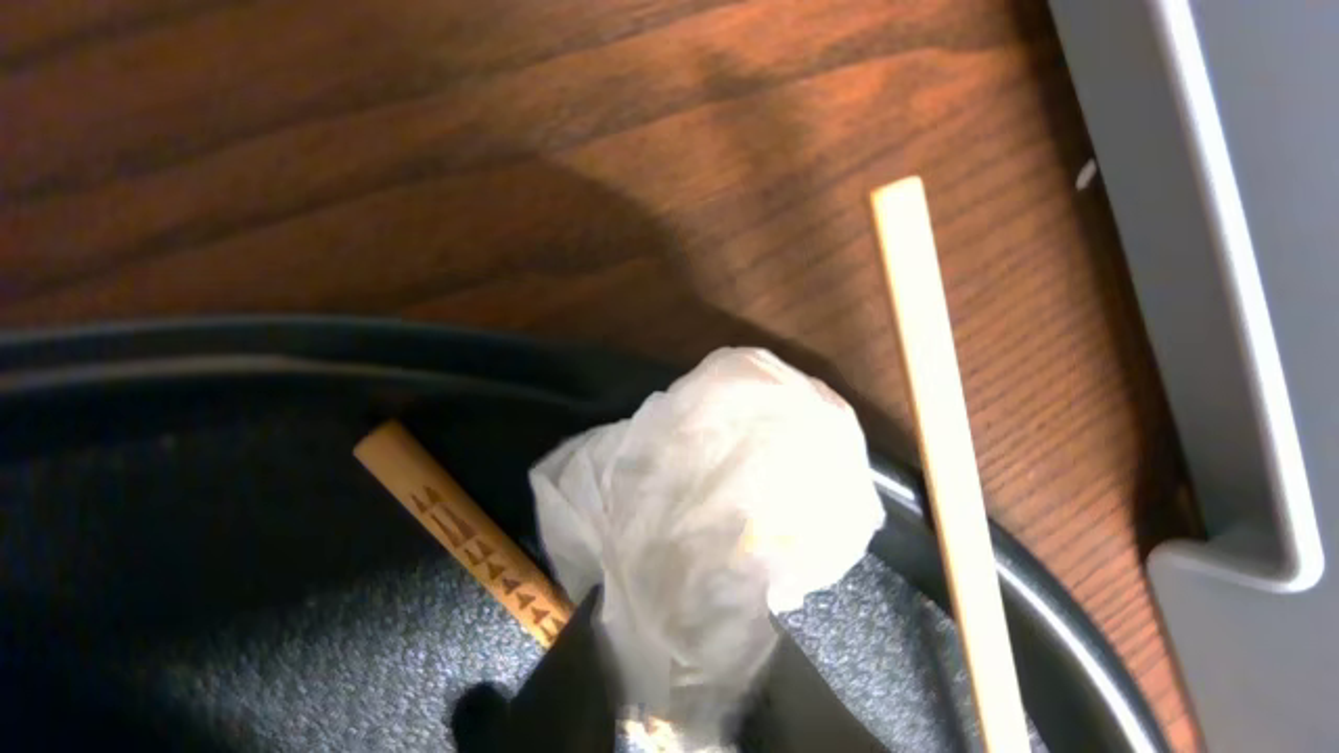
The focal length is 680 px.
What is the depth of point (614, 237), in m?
0.113
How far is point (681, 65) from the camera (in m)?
0.113
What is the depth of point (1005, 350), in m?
0.138
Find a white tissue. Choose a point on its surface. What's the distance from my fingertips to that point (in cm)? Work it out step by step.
Where the fingertips would meet: at (668, 618), depth ≈ 9.5 cm
White tissue: at (708, 505), depth ≈ 8.0 cm
Ahead = object depth − fingertip depth = 8.0 − 9.5 = -1.5 cm
Right of the fingertips ≈ 0.5 cm
Down from the fingertips ≈ -1.9 cm
Distance = √(ahead² + right² + down²) = √((-1.5)² + 0.5² + (-1.9)²) = 2.5 cm
